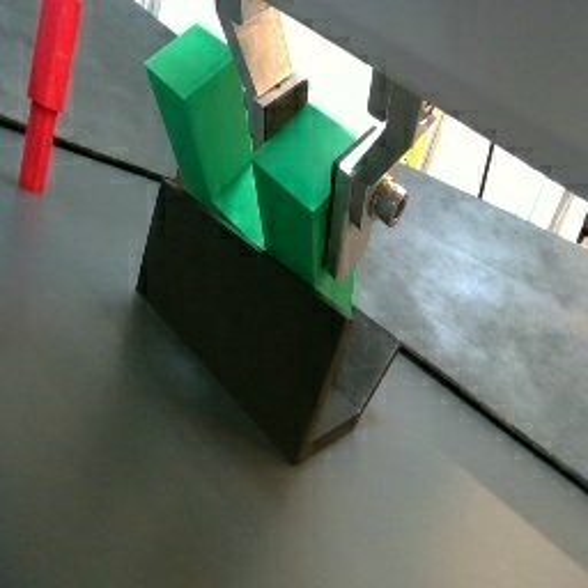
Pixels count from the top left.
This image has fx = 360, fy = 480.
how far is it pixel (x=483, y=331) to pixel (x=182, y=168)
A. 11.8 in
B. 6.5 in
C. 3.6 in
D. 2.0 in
A. 11.8 in
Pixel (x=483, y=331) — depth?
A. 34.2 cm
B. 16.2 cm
A. 34.2 cm
